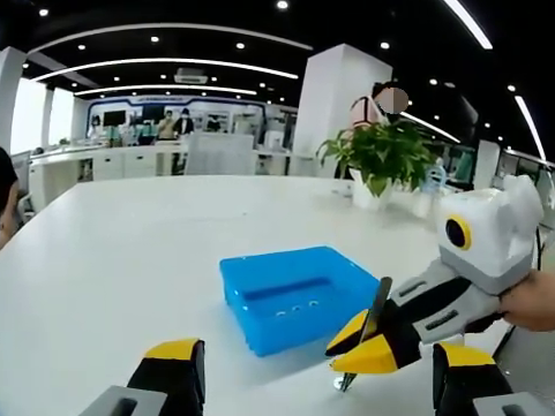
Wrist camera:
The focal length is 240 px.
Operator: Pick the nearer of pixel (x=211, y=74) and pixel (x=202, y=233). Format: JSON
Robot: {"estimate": "pixel (x=202, y=233)"}
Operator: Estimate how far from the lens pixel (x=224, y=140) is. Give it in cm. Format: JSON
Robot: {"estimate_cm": 168.3}
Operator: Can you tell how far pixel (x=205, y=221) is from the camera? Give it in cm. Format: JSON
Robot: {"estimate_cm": 55.4}
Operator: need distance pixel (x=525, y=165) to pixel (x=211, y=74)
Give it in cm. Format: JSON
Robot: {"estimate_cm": 690.0}
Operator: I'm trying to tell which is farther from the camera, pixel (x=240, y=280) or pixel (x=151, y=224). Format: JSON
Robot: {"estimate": "pixel (x=151, y=224)"}
